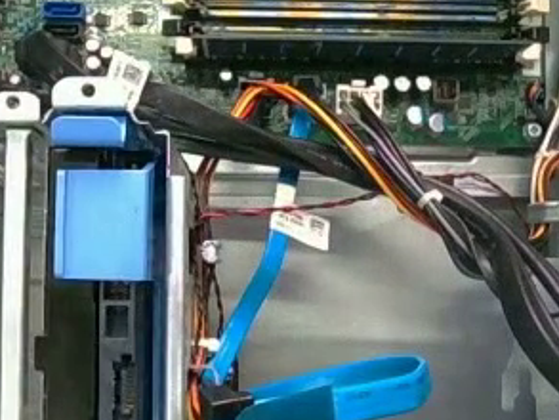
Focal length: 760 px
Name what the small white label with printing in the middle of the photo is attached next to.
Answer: The flat blue cable.
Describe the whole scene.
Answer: This looks like the inside of a computer case, with a green circuit board along the top and a bare grey metal surface below it. A bundle of black, orange and other coloured cables runs across to the right, and a flat bright blue cable hangs down the middle. On the left is a metal bay with blue plastic parts.
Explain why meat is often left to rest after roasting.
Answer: Resting lets the juices settle back through the meat, so less runs out when it is carved.
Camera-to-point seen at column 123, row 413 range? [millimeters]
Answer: 179
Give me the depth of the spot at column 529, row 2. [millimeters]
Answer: 318
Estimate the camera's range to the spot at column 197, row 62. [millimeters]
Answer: 323
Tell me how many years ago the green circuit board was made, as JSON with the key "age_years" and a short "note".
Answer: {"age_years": null, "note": "The photo can't show how old the board is."}
